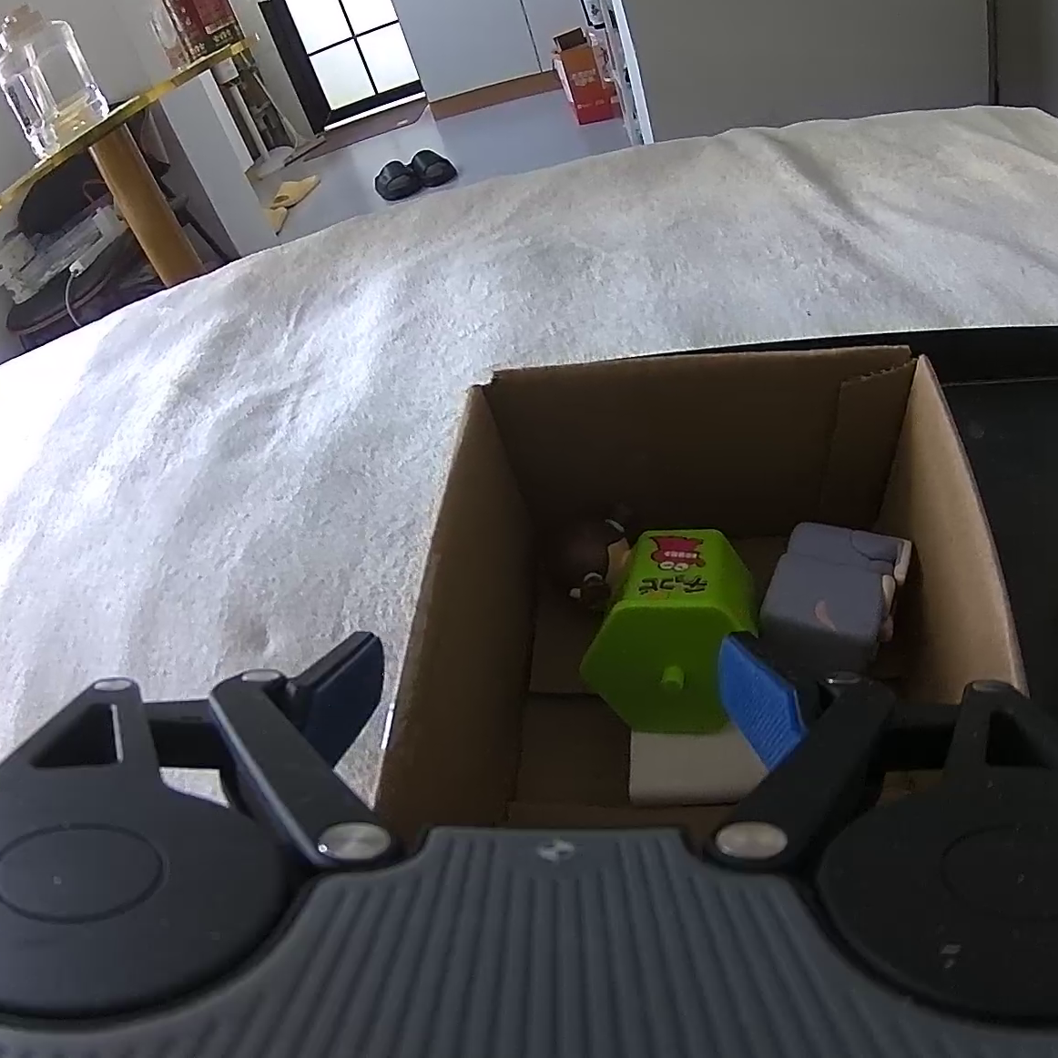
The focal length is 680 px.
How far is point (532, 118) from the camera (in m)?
2.156
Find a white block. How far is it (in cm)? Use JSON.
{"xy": [689, 767], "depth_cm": 19.5}
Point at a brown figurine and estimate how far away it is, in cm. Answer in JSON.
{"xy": [595, 559], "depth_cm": 24.5}
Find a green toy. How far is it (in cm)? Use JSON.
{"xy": [665, 620], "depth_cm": 18.5}
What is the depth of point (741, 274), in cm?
42.7
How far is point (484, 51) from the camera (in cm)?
228.2
